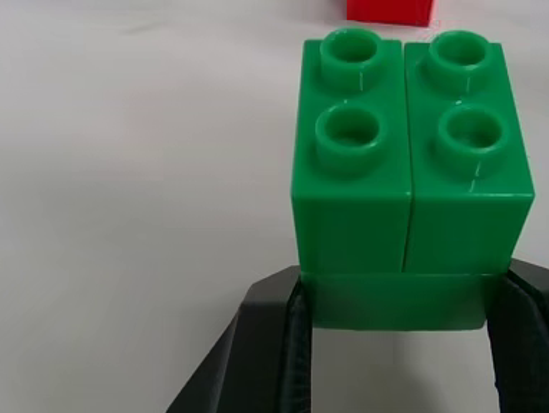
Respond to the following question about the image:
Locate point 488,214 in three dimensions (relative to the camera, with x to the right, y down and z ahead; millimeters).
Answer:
(30, 1, 76)

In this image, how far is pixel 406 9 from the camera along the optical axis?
20.0cm

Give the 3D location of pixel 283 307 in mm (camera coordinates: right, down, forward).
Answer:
(1, 14, 80)

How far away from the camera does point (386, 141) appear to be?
0.079m

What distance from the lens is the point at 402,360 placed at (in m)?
0.108

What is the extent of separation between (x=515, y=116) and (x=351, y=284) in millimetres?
36

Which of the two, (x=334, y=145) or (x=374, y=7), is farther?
(x=374, y=7)

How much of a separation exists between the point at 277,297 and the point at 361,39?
0.043m

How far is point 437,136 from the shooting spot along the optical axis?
7.8 cm

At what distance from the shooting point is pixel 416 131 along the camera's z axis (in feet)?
0.272

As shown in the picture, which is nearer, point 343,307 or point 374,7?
point 343,307

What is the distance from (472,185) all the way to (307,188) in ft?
0.074

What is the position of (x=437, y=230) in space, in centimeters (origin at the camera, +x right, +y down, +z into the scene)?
(2.4, 0.3, 8.0)

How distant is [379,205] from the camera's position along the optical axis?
0.078m

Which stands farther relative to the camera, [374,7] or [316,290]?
[374,7]

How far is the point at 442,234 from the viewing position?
0.264ft

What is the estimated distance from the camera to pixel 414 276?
8.8 centimetres

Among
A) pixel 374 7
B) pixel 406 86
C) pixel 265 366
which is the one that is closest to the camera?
pixel 265 366

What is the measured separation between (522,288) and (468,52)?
0.039 m

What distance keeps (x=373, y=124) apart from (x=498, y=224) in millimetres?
23

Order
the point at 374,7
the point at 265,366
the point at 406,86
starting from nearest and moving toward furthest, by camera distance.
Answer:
the point at 265,366, the point at 406,86, the point at 374,7

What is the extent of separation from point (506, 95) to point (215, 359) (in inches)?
2.28

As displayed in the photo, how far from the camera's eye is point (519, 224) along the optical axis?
0.077 m
